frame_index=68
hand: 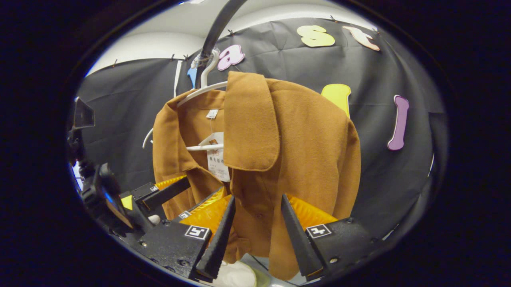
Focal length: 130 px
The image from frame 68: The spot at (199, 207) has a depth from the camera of 10.0 cm.
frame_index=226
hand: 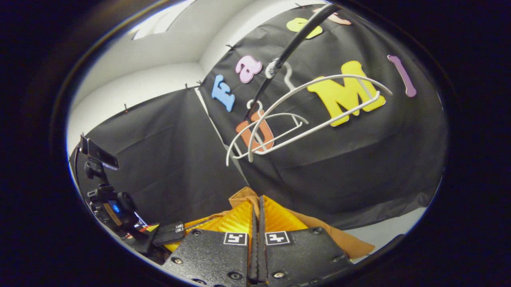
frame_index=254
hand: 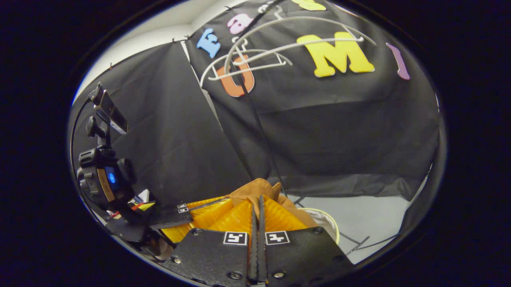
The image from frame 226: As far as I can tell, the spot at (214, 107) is 109.9 cm from the camera.
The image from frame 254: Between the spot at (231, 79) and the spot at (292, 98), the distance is 47.0 cm.
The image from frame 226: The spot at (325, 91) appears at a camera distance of 53.2 cm.
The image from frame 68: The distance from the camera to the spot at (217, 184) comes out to 20.3 cm.
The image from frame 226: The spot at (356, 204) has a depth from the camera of 62.9 cm.
